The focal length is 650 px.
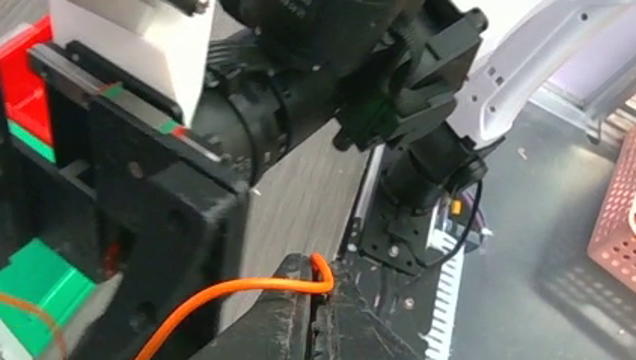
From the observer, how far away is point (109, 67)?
8.05 inches

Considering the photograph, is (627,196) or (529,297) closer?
(529,297)

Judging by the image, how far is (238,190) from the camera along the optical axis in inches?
7.26

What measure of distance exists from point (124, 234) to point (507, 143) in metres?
0.670

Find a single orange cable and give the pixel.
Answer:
[213, 292]

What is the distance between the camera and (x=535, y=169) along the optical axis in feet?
2.725

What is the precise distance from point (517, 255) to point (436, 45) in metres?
0.489

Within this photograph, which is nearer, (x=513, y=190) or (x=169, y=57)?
(x=169, y=57)

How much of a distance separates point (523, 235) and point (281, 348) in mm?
714

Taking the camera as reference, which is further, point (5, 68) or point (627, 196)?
point (627, 196)

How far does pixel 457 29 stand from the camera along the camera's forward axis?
1.022 feet

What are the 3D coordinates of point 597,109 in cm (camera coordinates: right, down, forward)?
(40.3, -10.2, 93.5)

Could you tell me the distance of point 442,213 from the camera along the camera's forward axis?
2.381ft

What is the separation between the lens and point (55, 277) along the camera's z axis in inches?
20.37

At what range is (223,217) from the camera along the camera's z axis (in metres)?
0.181

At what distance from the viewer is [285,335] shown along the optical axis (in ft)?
0.306

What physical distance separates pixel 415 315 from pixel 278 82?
1.428 ft

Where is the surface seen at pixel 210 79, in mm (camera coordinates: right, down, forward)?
(-39, -37, 240)
